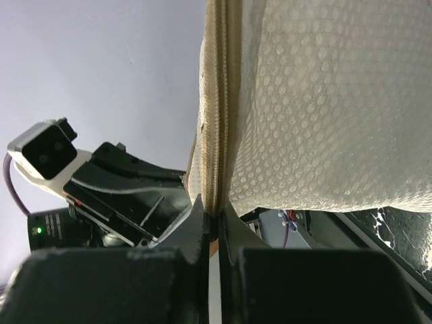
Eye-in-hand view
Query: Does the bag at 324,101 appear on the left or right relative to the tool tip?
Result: Right
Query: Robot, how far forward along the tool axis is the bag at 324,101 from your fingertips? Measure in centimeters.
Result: Roughly 2.9cm
